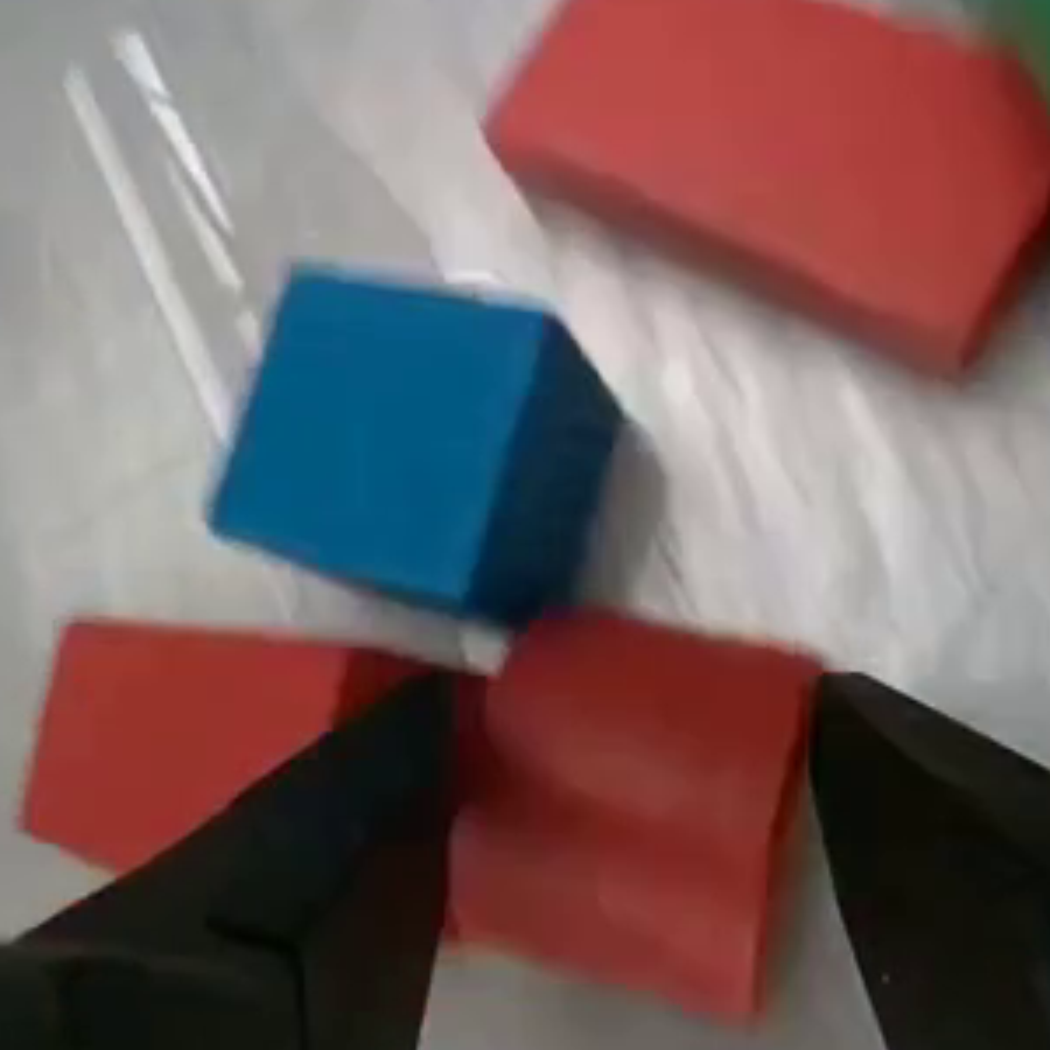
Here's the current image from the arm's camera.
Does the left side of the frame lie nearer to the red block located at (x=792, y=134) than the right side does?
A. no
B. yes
A.
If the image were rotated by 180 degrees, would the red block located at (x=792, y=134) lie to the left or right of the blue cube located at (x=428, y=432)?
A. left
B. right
A.
